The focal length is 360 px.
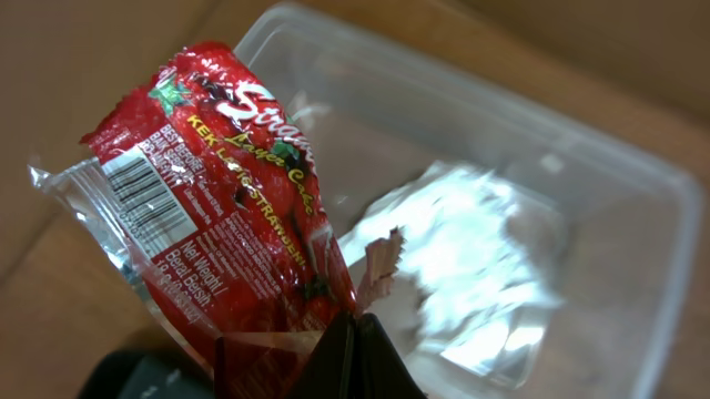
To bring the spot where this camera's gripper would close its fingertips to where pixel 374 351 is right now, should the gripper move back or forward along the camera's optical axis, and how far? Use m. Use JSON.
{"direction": "back", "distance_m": 0.026}

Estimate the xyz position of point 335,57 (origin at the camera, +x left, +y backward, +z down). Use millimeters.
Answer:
(18, -312, -124)

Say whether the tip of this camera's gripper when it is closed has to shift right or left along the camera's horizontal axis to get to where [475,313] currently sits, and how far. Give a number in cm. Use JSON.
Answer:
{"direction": "right", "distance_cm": 9.6}

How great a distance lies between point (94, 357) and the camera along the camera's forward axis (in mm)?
293

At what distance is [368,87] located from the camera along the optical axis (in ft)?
1.053

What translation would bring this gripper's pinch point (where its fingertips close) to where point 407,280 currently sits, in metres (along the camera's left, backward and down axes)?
(-0.044, -0.206, 0.034)

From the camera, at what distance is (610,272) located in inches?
12.26

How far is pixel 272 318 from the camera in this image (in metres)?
0.116

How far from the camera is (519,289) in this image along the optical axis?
0.287m

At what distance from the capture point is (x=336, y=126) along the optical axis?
34.4 centimetres

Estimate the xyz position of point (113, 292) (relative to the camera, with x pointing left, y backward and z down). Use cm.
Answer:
(21.0, -31.0, 8.0)

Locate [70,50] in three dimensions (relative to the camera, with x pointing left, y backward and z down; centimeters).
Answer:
(29.9, -37.3, -15.7)

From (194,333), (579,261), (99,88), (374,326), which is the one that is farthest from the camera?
(99,88)

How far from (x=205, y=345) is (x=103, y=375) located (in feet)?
0.749

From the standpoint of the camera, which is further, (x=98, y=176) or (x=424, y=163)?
(x=424, y=163)

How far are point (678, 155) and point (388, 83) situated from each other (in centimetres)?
28.3

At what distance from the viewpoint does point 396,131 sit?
0.341 metres

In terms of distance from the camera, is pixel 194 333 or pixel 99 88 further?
pixel 99 88

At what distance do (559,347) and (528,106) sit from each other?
0.204m

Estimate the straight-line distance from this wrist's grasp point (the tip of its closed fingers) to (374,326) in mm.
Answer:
15

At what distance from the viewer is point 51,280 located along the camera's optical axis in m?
0.313

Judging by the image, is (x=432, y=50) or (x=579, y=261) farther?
(x=432, y=50)

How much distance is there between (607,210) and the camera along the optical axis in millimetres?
324

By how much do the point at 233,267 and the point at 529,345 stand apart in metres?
0.275

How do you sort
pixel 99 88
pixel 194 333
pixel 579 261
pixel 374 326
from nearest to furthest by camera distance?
1. pixel 374 326
2. pixel 194 333
3. pixel 579 261
4. pixel 99 88

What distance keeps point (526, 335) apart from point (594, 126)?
0.208m

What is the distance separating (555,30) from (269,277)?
1.204 feet
